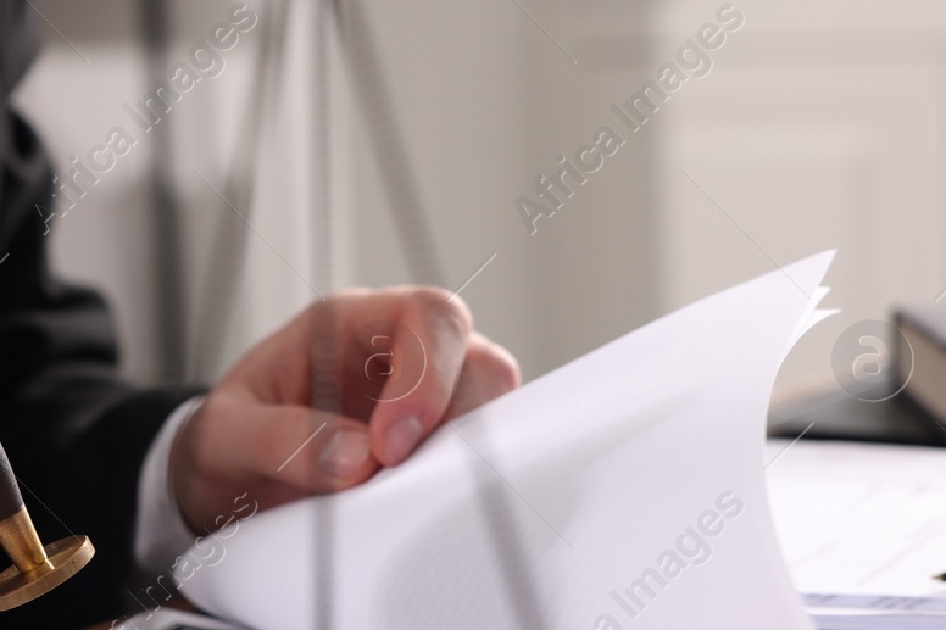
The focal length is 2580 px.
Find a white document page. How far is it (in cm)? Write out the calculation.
Pixel: (595, 566)
Edge pixels: (202, 542), (800, 601)
Span in pixels = sqrt((800 - 202)^2 + (601 - 542)^2) = 601 px
Physical span: about 20.0 cm
Distance = focal length * physical span / span in pixels = 2580 * 20.0 / 601 = 85.9 cm
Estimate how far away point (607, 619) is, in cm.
84.4
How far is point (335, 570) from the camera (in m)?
0.97
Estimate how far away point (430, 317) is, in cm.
109.3
